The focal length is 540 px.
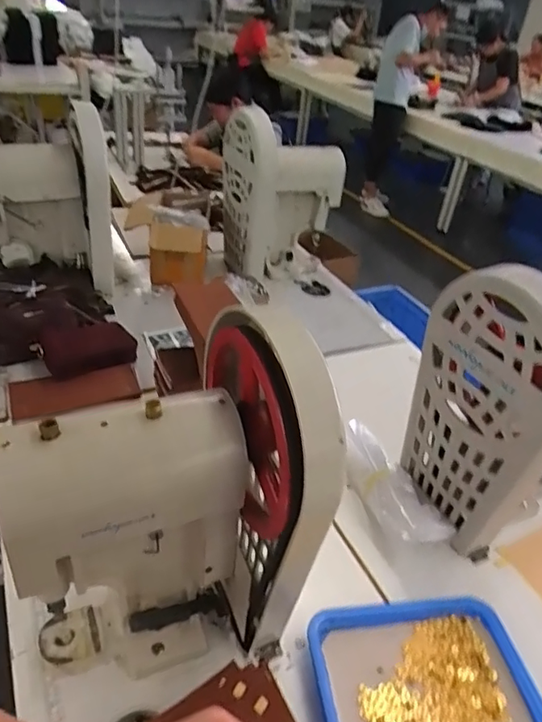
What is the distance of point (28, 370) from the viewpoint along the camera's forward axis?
1141mm

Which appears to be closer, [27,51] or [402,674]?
[402,674]

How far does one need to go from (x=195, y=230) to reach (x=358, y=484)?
0.775 meters

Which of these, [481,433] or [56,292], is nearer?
[481,433]

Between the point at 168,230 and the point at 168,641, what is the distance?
991 mm

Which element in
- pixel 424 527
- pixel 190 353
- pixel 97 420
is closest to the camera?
pixel 97 420

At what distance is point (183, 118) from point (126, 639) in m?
2.001

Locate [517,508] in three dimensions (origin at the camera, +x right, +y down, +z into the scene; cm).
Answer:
(40.8, 24.5, 89.2)

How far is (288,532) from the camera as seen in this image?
57.5 centimetres

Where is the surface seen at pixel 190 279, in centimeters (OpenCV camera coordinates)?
(-21.9, -22.4, 147.2)

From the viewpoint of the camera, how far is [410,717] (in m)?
0.671

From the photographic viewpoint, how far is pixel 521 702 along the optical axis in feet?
2.281

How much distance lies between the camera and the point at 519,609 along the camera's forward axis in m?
0.853

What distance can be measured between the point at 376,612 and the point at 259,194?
42.03 inches

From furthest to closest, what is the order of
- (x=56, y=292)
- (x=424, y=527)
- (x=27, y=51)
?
(x=27, y=51)
(x=56, y=292)
(x=424, y=527)

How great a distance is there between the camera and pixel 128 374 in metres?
1.158

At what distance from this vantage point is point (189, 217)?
4.625 feet

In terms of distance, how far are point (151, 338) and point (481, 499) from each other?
0.806m

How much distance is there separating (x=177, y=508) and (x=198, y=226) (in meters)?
0.978

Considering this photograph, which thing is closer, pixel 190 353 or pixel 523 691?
pixel 523 691

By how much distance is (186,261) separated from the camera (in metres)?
1.424

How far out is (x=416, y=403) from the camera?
930mm

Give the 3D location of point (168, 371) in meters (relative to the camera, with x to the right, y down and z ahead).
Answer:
(-0.205, 0.020, 1.085)
